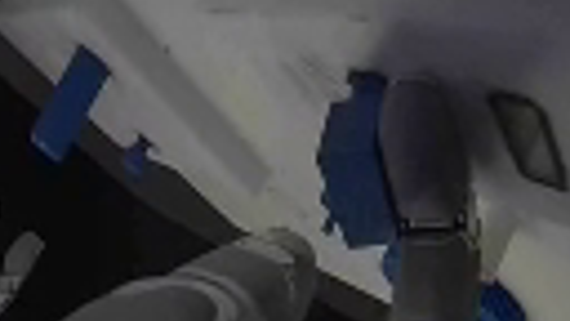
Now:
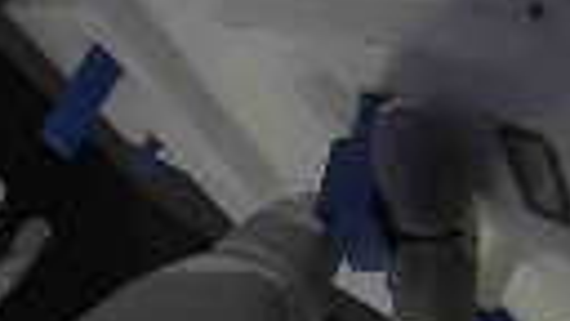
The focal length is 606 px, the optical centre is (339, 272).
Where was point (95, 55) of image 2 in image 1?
[81, 57]
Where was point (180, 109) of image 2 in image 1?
[168, 105]
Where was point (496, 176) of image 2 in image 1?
[489, 144]
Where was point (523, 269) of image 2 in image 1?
[518, 239]
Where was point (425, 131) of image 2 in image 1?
[415, 104]
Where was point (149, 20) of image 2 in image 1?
[133, 16]
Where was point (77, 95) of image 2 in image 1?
[64, 100]
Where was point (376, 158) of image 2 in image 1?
[367, 134]
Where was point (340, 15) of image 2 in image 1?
out of view
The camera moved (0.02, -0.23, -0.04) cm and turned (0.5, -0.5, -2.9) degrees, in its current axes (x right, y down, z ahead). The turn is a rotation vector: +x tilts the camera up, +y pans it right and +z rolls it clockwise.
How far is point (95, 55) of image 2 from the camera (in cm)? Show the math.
Match in image 1: (81, 57)
Lens distortion: too large to triangulate
Depth by eye ~ 21.9 cm
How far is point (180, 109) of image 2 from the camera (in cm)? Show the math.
Match in image 1: (168, 105)
Lens distortion: too large to triangulate
Depth by eye ~ 22.3 cm
